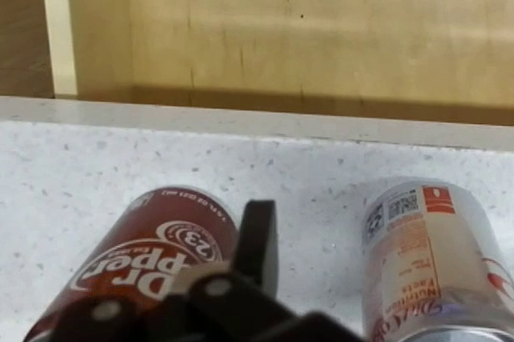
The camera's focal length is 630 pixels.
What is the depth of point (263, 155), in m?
0.279
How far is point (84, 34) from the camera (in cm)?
35.2
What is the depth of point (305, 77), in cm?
42.4
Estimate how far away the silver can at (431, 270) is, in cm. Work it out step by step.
Real span ≈ 5.3 cm
Endpoints: (362, 277), (505, 263)
Span in pixels = √((505 − 362)² + (277 − 263)²) = 144 px
Depth = focal length × real span / span in pixels = 630 × 5.3 / 144 = 23.2 cm
